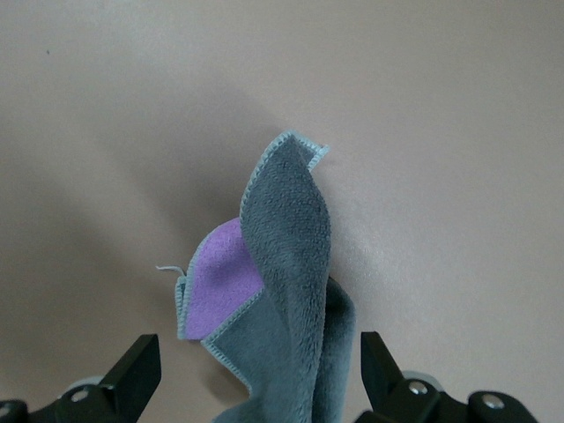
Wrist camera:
Q1. Depth of point <347, 45> from the viewer in centimetres?
A1. Roughly 24.7 centimetres.

Q2. What's the camera depth reading for point <310, 47> in centimetres?
A2. The camera is 24.8 centimetres from point <310, 47>.

Q3. Depth of point <526, 401> from the viewer in centimetres?
A3. 24.3 centimetres or so.

Q4. Checking: how far is point <448, 285> from my camera right now in centimetres?
A4. Roughly 24.5 centimetres from the viewpoint.

